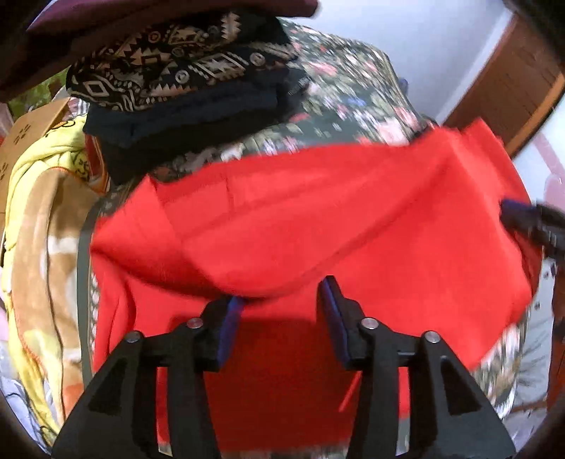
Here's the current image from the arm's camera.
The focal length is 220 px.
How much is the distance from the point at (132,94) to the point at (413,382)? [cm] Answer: 26.6 cm
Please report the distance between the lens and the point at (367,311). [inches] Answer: 4.2 in
